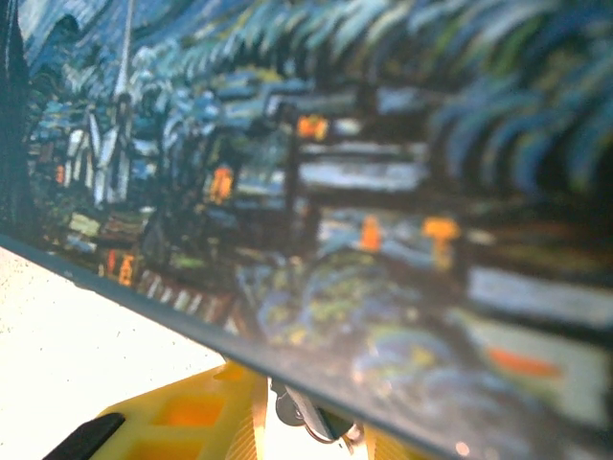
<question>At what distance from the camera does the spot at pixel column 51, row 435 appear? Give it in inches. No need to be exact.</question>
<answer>approx. 9in</answer>
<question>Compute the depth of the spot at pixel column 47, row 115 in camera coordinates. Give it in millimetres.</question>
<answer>approx. 58mm</answer>
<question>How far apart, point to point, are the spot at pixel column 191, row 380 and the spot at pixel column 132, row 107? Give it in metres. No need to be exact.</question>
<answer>approx. 0.06m</answer>
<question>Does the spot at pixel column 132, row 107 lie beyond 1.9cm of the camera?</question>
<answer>yes</answer>
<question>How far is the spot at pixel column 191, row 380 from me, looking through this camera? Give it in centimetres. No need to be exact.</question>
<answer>approx. 8cm</answer>
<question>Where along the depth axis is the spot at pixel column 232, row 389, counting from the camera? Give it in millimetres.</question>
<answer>approx. 73mm</answer>
